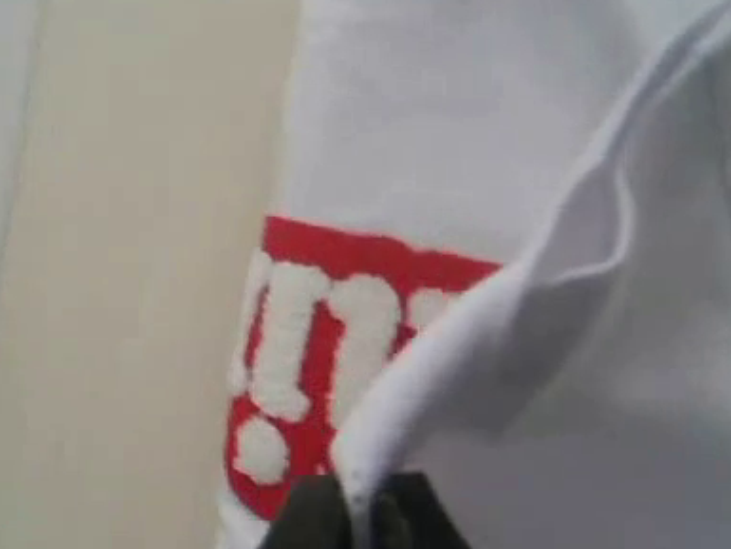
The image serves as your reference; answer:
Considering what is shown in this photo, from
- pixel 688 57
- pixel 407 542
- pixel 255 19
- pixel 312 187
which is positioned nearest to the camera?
pixel 407 542

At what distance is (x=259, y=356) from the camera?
10.64 inches

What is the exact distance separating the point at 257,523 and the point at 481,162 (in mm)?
121

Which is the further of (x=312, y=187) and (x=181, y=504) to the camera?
(x=181, y=504)

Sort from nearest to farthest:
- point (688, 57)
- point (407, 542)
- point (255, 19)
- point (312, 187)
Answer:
point (407, 542), point (688, 57), point (312, 187), point (255, 19)

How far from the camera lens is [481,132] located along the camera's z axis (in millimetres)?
260

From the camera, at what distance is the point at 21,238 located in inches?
18.43

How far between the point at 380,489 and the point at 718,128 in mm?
147

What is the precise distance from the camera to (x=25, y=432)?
450mm

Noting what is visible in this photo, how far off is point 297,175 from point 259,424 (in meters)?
0.076

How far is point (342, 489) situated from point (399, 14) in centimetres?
19.4

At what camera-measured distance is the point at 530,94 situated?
0.258m

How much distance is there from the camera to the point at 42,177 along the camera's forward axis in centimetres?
46.0

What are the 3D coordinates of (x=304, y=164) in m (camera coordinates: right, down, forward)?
(-0.018, -0.033, 0.284)

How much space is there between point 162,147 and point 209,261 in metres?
0.061

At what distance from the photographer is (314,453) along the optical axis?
10.06 inches

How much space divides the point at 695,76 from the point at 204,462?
0.231m

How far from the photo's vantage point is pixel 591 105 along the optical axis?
0.817 feet

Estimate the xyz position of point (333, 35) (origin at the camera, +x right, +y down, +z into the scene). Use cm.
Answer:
(-1.0, -7.3, 28.9)

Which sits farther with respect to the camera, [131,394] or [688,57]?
[131,394]

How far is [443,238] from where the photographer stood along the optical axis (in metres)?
0.252

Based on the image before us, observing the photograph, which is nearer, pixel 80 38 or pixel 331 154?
pixel 331 154

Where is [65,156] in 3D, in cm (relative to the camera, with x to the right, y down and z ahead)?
(-14.4, -5.6, 44.8)
